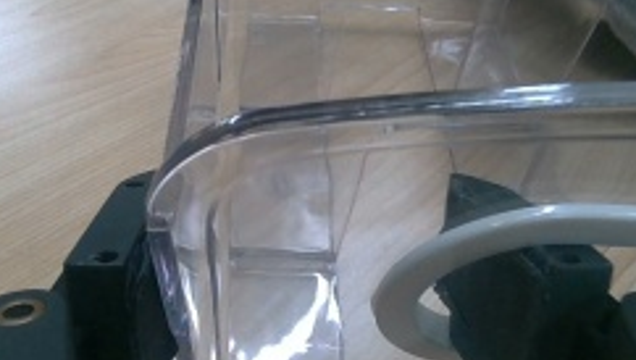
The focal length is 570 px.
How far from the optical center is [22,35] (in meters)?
0.291

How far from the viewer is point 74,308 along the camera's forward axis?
7.6 cm

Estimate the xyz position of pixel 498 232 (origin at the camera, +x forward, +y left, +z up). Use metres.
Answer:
(0.086, -0.026, -0.008)

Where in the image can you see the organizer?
[508, 38]

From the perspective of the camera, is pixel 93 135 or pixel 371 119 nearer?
pixel 371 119

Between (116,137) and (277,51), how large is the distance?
9.8cm

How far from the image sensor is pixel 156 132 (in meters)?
0.255

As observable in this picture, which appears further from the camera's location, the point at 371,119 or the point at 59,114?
the point at 59,114

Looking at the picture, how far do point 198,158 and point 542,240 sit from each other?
0.051m

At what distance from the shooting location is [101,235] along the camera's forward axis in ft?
0.274

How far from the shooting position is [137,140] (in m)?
0.251

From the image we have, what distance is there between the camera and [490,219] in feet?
0.285

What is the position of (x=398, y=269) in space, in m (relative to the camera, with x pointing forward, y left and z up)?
(0.094, -0.013, -0.015)

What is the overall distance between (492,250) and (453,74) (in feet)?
0.751

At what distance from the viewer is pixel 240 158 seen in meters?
0.080

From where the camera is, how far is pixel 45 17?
11.91 inches

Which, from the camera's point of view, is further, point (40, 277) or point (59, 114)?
point (59, 114)

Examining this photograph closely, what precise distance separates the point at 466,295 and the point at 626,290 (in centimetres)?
16.0
